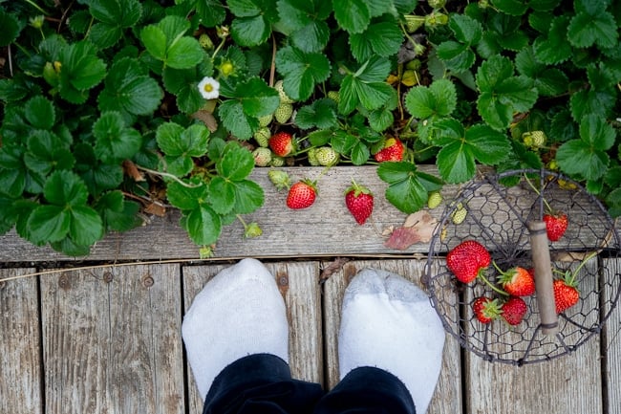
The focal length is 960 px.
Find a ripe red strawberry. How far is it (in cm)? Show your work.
Position in the image: (359, 202)
Endpoints: (353, 180), (364, 223)
Size in the image = √((364 − 353)² + (223 − 180)²) = 44 px
Real size ≈ 4.7 cm
Depth = focal length × real size / size in the image = 960 × 4.7 / 44 = 102.5 cm
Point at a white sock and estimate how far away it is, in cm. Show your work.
Position in the image: (234, 321)
Endpoints: (193, 373), (271, 274)
Size in the image = √((271 − 193)² + (373 − 274)²) = 126 px
Real size ≈ 14.2 cm
Depth = focal length × real size / size in the image = 960 × 14.2 / 126 = 108.2 cm
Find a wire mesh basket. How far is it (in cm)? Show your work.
Position in the image: (513, 250)
Endpoints: (498, 360), (553, 173)
Size in the image = √((553 − 498)² + (360 − 173)²) = 195 px
Real size ≈ 21.6 cm
Depth = focal length × real size / size in the image = 960 × 21.6 / 195 = 106.3 cm
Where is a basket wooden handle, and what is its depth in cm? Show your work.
Position in the image: (544, 277)
Endpoints: (536, 221), (550, 334)
Size in the image = √((550 − 536)² + (334 − 221)²) = 114 px
Real size ≈ 11.4 cm
Depth = focal length × real size / size in the image = 960 × 11.4 / 114 = 96.0 cm
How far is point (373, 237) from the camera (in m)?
1.06
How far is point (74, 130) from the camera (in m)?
0.96
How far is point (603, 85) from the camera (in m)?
0.96
